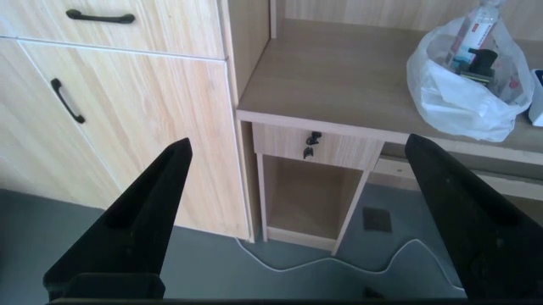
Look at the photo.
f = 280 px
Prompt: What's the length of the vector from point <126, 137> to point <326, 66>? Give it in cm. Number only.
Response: 48.4

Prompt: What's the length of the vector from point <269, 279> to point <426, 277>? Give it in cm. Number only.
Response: 51.4

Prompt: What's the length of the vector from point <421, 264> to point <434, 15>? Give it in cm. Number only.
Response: 75.9

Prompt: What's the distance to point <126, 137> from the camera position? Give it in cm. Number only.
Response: 64.5

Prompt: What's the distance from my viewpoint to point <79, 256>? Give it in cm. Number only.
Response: 7.2

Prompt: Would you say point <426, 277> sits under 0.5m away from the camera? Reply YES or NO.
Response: NO

